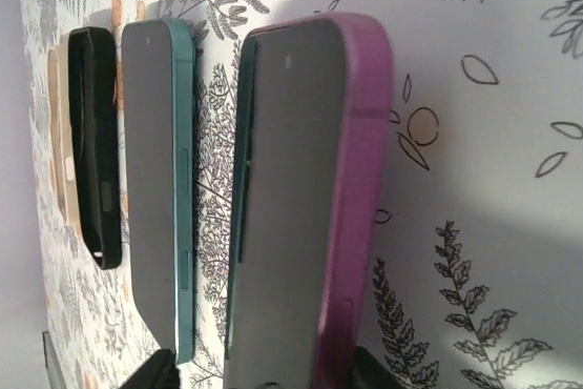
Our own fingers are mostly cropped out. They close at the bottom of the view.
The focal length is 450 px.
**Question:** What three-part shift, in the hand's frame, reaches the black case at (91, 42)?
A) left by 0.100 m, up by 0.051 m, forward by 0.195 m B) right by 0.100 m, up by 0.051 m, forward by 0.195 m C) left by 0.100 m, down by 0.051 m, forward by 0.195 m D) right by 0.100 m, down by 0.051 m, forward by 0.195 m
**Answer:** A)

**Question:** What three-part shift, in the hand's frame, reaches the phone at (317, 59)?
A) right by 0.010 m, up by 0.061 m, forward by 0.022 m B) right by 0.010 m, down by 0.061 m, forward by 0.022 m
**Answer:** A)

